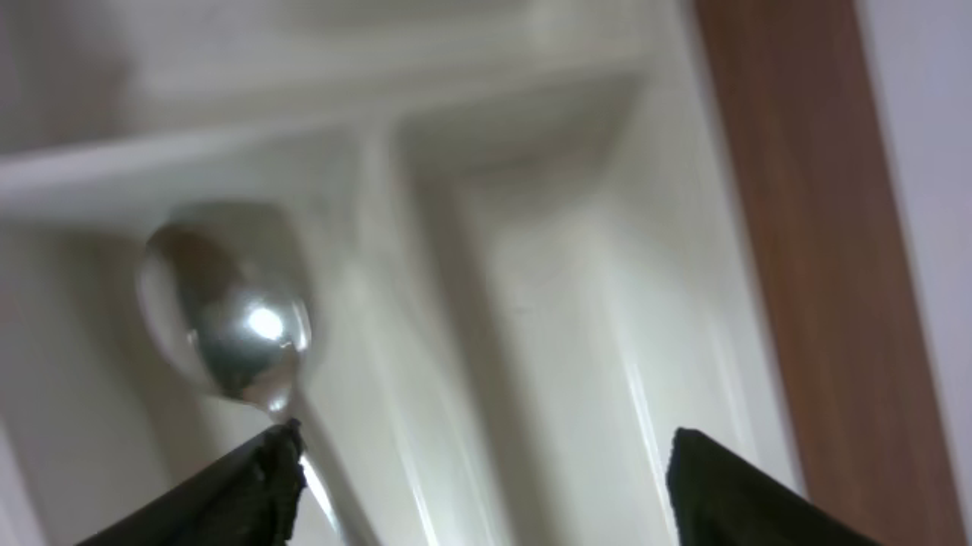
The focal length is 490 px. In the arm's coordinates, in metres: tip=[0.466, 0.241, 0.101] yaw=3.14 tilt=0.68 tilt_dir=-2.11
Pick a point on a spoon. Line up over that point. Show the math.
Spoon: at (228, 319)
Where the gripper would land: (378, 395)
Offset right in the image ≈ -0.053 m
Offset up in the image ≈ 0.028 m
Image right, in the arm's axes = (cos(yaw), sin(yaw)) = (cos(3.14), sin(3.14)) = (-1.000, 0.002)
Image up, in the arm's axes = (-sin(yaw), cos(yaw)) = (-0.002, -1.000)
Move = offset right × image right + offset up × image up = -0.053 × (-1.000, 0.002) + 0.028 × (-0.002, -1.000) = (0.053, -0.028) m
Target = tip + move = (0.466, 0.241) + (0.053, -0.028) = (0.519, 0.213) m
Length of the move = √(0.053² + (-0.028)²) = 0.060 m
Already lined up (within 0.02 m)? 0.060 ≥ 0.02, so no
